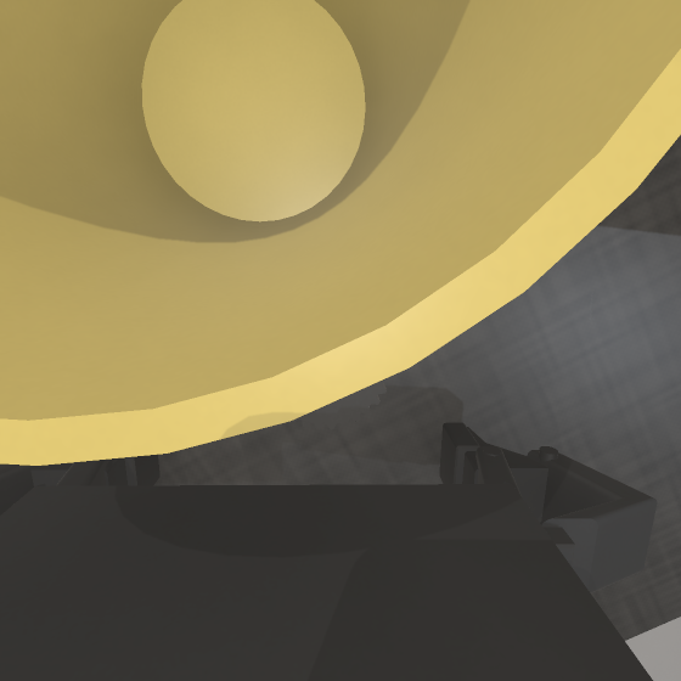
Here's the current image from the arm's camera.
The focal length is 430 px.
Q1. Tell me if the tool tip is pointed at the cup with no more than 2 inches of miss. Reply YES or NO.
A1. NO.

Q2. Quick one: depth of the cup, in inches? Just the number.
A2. 4.5

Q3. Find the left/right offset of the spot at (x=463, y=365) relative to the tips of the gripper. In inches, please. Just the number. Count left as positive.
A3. -2.0

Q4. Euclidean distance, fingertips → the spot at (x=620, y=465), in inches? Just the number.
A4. 4.3

